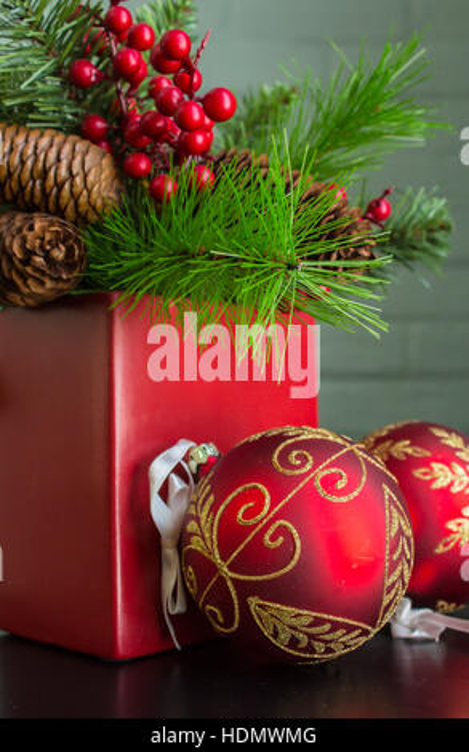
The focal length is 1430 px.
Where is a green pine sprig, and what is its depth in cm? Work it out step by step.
Location: (234, 253)
Opposite edges: (87, 237), (381, 279)
Span in the image = √((381 − 87)² + (279 − 237)²) = 297 px
True span ≈ 11.0 cm
Distance = focal length × true span ÷ span in the image = 1430 × 11.0 ÷ 297 = 53.0 cm
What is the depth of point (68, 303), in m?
0.55
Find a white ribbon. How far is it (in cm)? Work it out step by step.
Location: (172, 524)
Opposite edges: (172, 447), (178, 648)
Span in the image = √((178 − 172)² + (648 − 447)²) = 201 px
True span ≈ 7.7 cm
Distance = focal length × true span ÷ span in the image = 1430 × 7.7 ÷ 201 = 54.8 cm
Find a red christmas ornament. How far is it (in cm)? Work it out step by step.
Location: (298, 544)
Opposite edges: (266, 431), (328, 658)
Span in the image = √((328 − 266)² + (658 − 431)²) = 235 px
True span ≈ 8.4 cm
Distance = focal length × true span ÷ span in the image = 1430 × 8.4 ÷ 235 = 51.1 cm
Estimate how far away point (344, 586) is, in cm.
50.3
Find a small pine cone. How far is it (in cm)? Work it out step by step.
Location: (312, 194)
Opposite edges: (224, 149), (373, 255)
Span in the image = √((373 − 224)² + (255 − 149)²) = 183 px
True span ≈ 7.2 cm
Distance = focal length × true span ÷ span in the image = 1430 × 7.2 ÷ 183 = 56.3 cm
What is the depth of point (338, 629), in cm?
50.9
